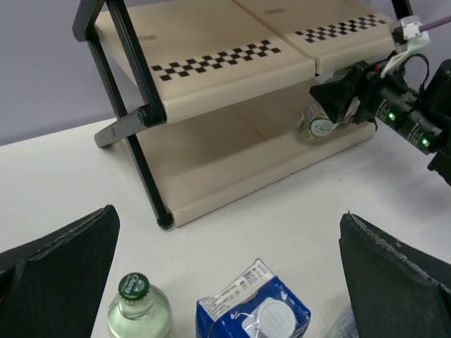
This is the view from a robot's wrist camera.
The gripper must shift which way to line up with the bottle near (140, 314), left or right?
left

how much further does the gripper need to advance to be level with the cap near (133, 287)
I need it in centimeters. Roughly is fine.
6

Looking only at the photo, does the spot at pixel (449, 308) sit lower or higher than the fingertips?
Lower.

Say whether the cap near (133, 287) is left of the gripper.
Yes.

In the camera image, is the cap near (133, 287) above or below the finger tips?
Below.

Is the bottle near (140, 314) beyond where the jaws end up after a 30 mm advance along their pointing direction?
Yes.

